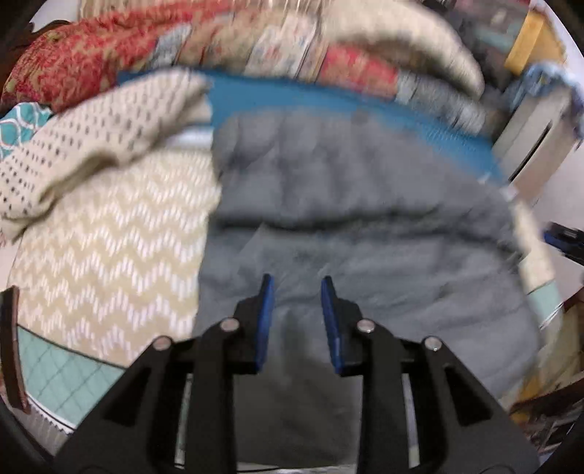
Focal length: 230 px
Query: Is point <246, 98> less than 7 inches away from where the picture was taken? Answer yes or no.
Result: No
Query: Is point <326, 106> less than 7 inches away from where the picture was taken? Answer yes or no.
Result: No
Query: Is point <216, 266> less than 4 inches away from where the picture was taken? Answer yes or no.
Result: No
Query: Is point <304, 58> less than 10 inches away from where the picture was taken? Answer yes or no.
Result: No
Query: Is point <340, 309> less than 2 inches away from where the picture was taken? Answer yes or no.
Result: No
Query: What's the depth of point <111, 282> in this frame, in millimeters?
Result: 161
